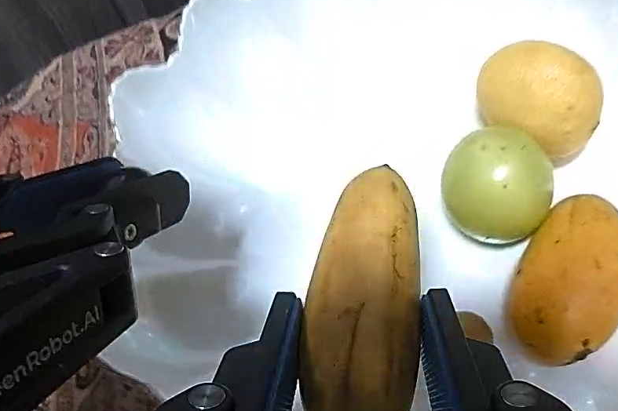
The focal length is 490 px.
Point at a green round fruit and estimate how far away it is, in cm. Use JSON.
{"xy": [499, 183], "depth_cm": 18.2}
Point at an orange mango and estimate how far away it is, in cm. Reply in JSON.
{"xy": [576, 276], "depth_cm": 15.9}
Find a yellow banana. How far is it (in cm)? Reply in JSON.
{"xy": [360, 304], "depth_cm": 11.0}
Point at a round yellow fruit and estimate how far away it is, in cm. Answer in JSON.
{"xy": [539, 100], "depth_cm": 19.4}
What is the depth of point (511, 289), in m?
0.177
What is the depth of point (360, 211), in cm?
12.3
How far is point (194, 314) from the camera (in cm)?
18.9
